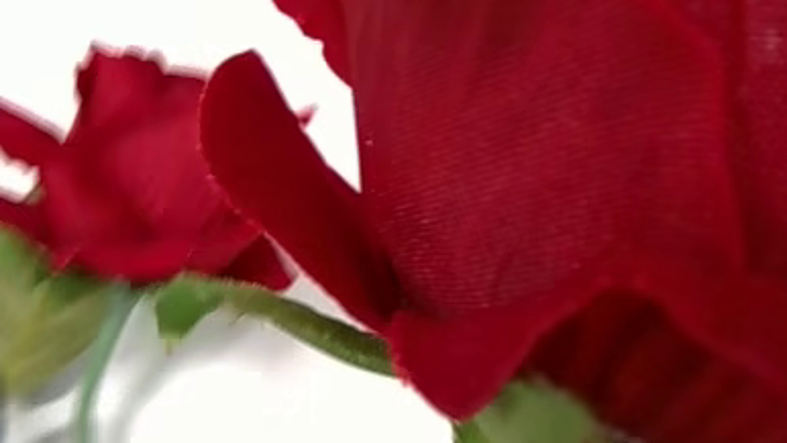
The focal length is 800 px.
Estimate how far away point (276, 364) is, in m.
0.257
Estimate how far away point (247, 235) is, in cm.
21.2
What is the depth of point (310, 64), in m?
0.287
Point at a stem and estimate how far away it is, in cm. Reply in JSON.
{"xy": [82, 431], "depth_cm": 23.9}
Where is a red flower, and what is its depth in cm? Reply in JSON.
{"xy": [131, 178], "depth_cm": 19.8}
